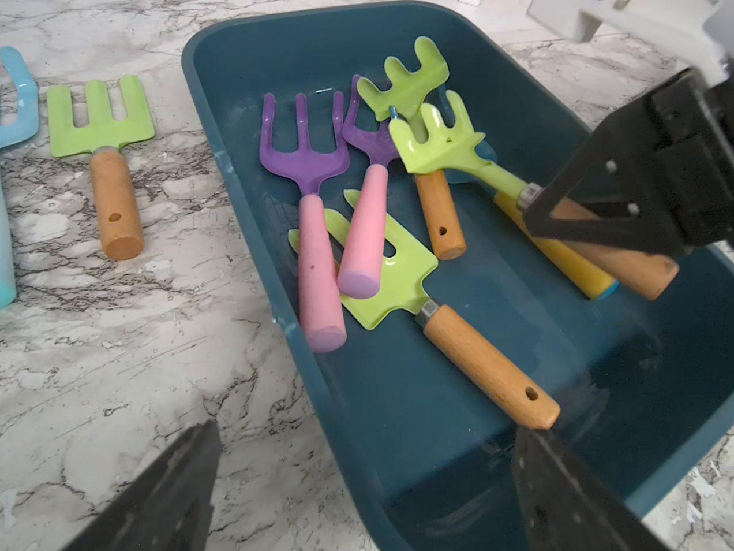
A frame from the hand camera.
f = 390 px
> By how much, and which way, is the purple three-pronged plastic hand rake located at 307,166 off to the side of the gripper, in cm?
Left: 4.4 centimetres.
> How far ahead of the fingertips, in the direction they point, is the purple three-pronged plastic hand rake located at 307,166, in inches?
Approx. 8.7 inches.
